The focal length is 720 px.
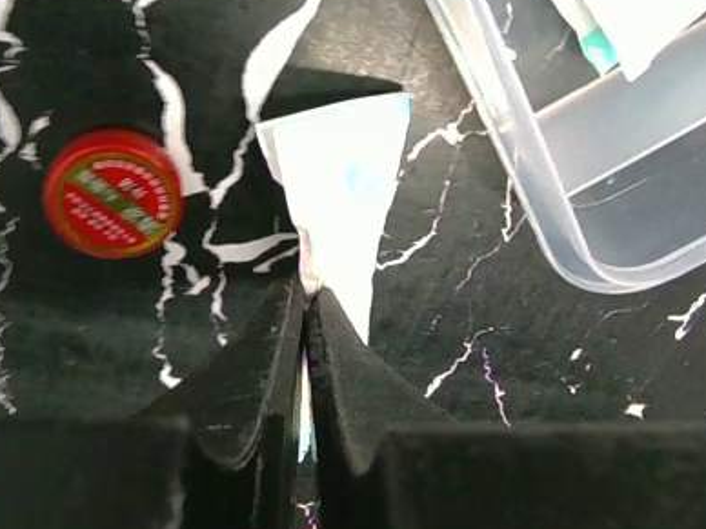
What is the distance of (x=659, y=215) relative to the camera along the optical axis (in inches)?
6.36

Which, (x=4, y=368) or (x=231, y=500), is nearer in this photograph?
(x=231, y=500)

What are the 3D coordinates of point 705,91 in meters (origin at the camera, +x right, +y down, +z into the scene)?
(0.063, -0.031, 0.130)

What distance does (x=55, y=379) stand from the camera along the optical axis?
164 mm

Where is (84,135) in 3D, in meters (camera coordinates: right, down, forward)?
(-0.050, -0.024, 0.130)

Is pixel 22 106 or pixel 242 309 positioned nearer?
pixel 22 106

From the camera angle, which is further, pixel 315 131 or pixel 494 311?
pixel 494 311

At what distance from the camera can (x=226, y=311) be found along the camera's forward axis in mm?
163

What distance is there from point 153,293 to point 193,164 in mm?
33

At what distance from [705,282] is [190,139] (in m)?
0.136

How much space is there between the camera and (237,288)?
160 mm

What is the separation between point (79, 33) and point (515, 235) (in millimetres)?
103

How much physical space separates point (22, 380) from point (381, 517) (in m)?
0.148

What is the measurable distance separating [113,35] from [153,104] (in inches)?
0.58

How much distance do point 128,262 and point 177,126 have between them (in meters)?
0.033

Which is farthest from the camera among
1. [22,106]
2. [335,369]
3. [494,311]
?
[494,311]

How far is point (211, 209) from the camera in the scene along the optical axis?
147 millimetres

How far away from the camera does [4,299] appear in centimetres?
14.9

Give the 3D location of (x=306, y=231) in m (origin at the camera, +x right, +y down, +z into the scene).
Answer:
(-0.009, -0.007, 0.143)

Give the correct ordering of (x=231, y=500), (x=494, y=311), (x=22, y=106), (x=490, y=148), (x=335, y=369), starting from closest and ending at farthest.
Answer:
(x=231, y=500) → (x=335, y=369) → (x=22, y=106) → (x=490, y=148) → (x=494, y=311)

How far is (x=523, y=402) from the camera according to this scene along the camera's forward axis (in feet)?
0.660

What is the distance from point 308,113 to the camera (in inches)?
5.24

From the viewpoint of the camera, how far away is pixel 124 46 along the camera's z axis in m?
0.124
